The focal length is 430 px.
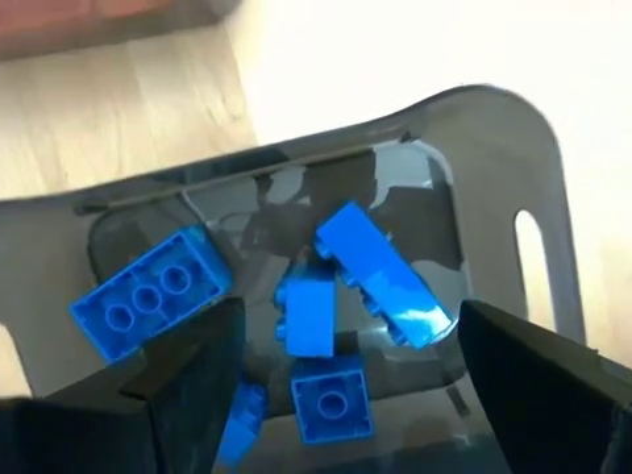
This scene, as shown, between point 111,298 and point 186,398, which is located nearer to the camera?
point 186,398

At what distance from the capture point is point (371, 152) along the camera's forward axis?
194mm

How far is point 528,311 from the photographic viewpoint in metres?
0.202

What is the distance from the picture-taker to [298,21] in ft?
0.615

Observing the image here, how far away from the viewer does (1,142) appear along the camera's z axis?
20.3 cm

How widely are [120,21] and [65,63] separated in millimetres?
38

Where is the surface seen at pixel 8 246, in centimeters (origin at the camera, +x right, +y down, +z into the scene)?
(-11.5, 0.4, 16.0)

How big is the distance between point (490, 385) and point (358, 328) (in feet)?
0.384

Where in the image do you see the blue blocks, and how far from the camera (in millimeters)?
[145, 306], 184 millimeters

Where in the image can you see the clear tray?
[514, 184]

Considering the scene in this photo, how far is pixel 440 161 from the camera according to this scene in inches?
7.62

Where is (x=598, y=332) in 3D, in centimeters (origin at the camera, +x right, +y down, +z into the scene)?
(13.5, 4.6, 20.1)

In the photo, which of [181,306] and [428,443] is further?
[428,443]

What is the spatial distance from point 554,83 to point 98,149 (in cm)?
20.9

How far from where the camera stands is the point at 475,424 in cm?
21.2

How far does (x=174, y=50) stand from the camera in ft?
0.630

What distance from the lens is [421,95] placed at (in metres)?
0.189

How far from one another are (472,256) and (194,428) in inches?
6.30

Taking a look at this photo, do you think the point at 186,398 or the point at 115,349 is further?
the point at 115,349
